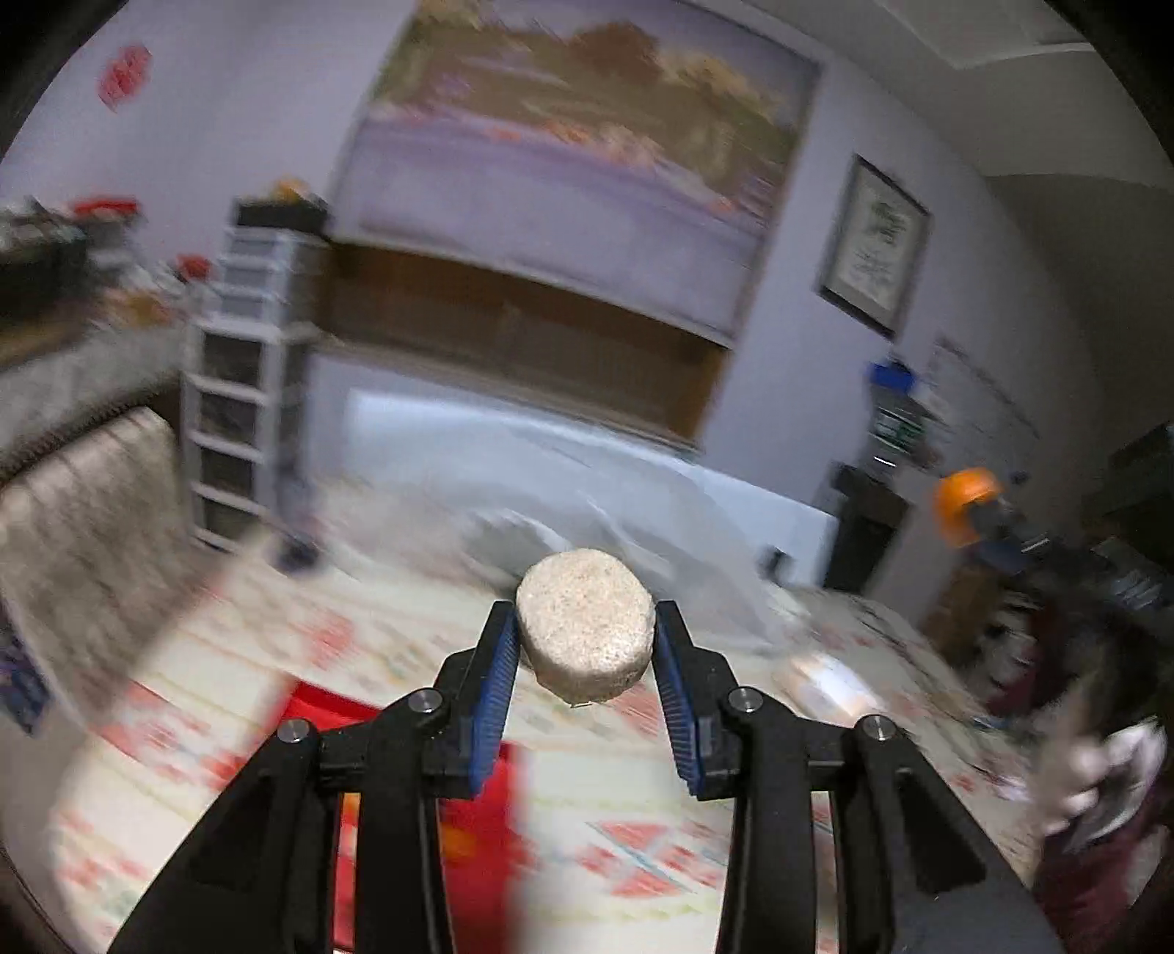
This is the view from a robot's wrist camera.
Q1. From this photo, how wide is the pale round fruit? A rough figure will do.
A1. 3 cm

